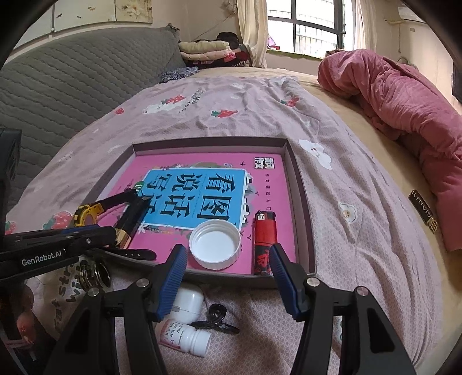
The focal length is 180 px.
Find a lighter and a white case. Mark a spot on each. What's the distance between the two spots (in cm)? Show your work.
Lighter: pixel (264, 239), depth ≈ 16.4 cm
White case: pixel (188, 303), depth ≈ 13.5 cm
Difference in the image plane ≈ 9.0 cm
Depth difference = 16.4 - 13.5 = 2.9 cm
Straight-line distance = sqrt(difference in the image plane^2 + depth difference^2) = sqrt(9.0^2 + 2.9^2) = 9.5 cm
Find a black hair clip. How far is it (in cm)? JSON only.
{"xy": [216, 317], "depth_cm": 12.7}
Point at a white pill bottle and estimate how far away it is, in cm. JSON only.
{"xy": [185, 337], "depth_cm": 10.3}
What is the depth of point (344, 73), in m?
0.47
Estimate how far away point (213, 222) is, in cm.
18.1
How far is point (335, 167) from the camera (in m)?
0.27
